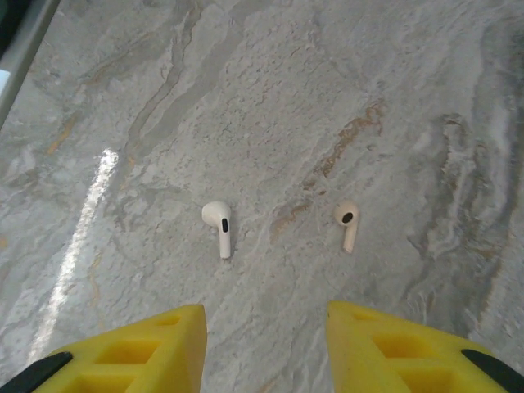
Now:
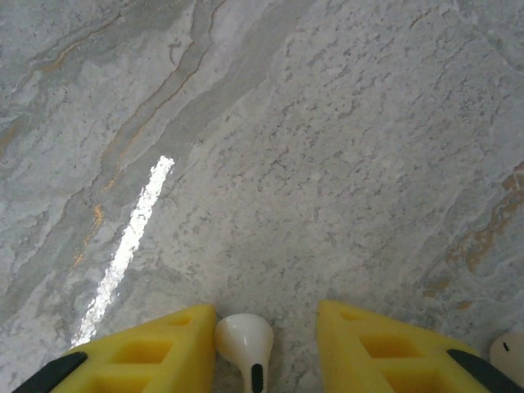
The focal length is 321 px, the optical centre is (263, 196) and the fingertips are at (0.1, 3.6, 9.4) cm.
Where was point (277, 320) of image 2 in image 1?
[232, 207]
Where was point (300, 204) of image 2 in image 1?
[239, 149]
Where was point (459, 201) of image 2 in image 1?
[318, 143]
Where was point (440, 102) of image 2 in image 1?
[307, 95]
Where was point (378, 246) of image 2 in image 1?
[280, 167]
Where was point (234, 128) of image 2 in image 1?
[201, 112]
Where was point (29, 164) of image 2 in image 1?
[86, 137]
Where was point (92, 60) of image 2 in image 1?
[115, 78]
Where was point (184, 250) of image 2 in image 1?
[181, 177]
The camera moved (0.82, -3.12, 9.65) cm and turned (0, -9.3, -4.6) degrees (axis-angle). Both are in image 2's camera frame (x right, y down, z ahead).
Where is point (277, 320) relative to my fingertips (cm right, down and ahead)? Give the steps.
Same point in image 1: (232, 207)
Lens distortion: small
Without the rotation = (232, 207) rotated by (0, 9.3, 4.6) degrees = (283, 207)
Shift in y = 207 - 320 = -113 px
Pixels from centre = 207 - 196 = 11 px
Depth = (focal length * move down - pixels from centre * move ahead) / shift = (321 * (-3.12) - 11 * 9.65) / (-113) = (-1001.52 - 106.15) / (-113) = -1107.67 / (-113) = 9.8 cm
Right of the camera = (x - centre x) * depth / focal length = (277 - 263) * 9.8 / 321 = 0.4 cm
Down from the camera = (y - centre y) * depth / focal length = (320 - 196) * 9.8 / 321 = 3.8 cm
From the fingertips = (right, down, depth) - fingertips = (0.4, 3.8, 9.8) - (0.1, 3.6, 9.4) = (0.3, 0.2, 0.4) cm
Between the fingers? yes
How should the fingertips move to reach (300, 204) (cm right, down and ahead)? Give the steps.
Same point in image 1: (239, 149)
Lens distortion: small
Without the rotation = (239, 149) rotated by (0, 9.3, 4.6) degrees = (295, 149)
Shift in y = 149 - 204 = -55 px
Pixels from centre = 149 - 196 = -47 px
Depth = (focal length * move down - pixels from centre * move ahead) / shift = (321 * (-3.12) - (-47) * 9.65) / (-55) = (-1001.52 - (-453.55)) / (-55) = -547.97 / (-55) = 10.0 cm
Right of the camera = (x - centre x) * depth / focal length = (300 - 263) * 10.0 / 321 = 1.2 cm
Down from the camera = (y - centre y) * depth / focal length = (204 - 196) * 10.0 / 321 = 0.2 cm
From the fingertips = (right, down, depth) - fingertips = (1.2, 0.2, 10.0) - (0.1, 3.6, 9.4) = (1.1, -3.4, 0.6) cm
Between the fingers? no
